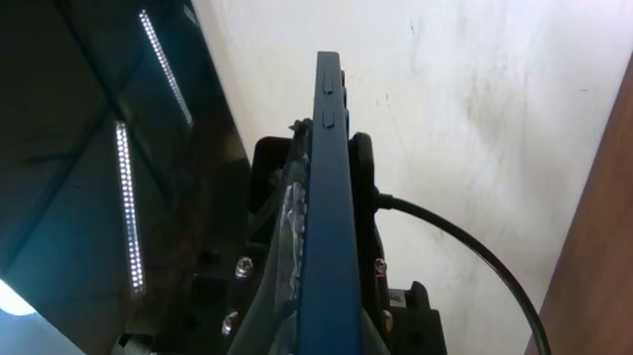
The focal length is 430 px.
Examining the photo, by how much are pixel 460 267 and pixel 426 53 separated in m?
0.347

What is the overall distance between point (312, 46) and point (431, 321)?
281mm

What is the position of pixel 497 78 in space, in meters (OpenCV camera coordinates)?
(0.174, -0.095, 0.402)

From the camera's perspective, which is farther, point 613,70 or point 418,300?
point 613,70

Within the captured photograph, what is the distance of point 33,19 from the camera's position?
495 millimetres

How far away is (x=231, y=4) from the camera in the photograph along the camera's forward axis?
35.8cm

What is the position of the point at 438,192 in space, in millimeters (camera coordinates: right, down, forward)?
(145, 17, 507)

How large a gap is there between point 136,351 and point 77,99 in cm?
47.2

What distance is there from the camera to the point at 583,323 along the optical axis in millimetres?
552

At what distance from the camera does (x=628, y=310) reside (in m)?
0.446

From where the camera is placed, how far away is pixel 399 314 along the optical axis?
168 millimetres

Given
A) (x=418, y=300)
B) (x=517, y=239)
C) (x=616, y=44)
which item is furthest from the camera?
(x=517, y=239)

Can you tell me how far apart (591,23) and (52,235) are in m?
0.839

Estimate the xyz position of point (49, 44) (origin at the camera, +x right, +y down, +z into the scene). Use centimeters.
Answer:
(-32.1, -16.1, 52.1)

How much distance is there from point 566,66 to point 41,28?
57.3 cm

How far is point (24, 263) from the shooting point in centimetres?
77.3

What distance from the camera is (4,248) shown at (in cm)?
74.8

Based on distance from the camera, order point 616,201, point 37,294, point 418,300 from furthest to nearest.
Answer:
point 37,294 > point 616,201 > point 418,300

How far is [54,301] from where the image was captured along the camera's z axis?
84.9 centimetres

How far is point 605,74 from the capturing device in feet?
1.305

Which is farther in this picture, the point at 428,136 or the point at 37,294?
the point at 37,294

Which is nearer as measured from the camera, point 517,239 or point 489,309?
point 517,239

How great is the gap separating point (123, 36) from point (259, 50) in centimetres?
24.2
